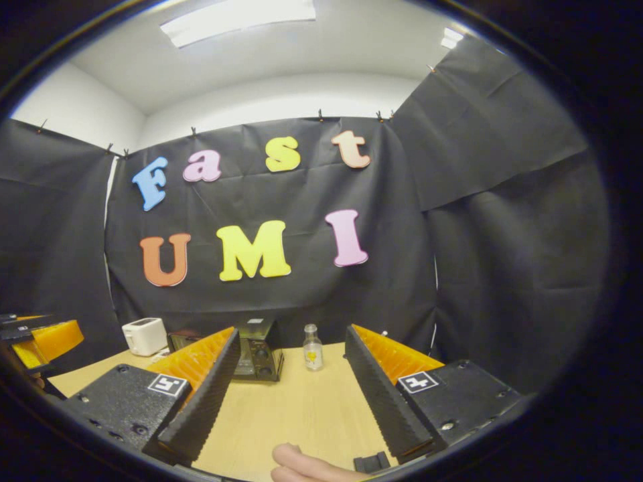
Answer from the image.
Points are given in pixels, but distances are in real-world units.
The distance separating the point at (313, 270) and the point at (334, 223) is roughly 29.0 centimetres.
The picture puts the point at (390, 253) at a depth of 110.9 centimetres.
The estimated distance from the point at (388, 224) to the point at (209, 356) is 113.2 centimetres.
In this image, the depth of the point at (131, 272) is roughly 83.8 centimetres.
